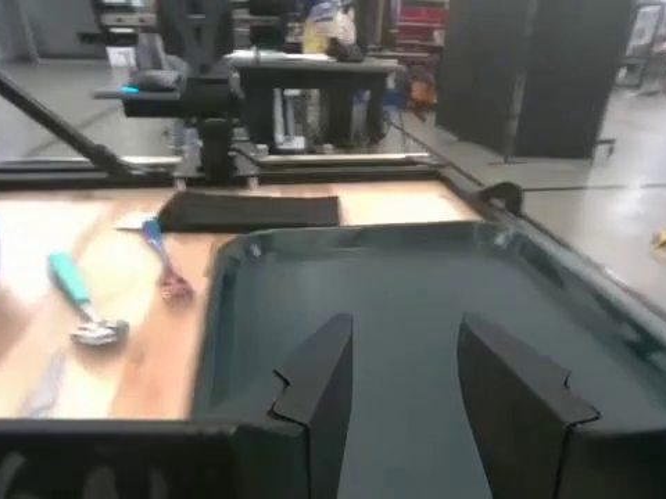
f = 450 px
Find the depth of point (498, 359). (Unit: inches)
3.1 in

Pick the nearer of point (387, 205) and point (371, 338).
point (371, 338)

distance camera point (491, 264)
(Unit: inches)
19.0 in

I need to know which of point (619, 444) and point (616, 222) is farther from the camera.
point (616, 222)

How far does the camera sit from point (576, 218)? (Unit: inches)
115.9 in

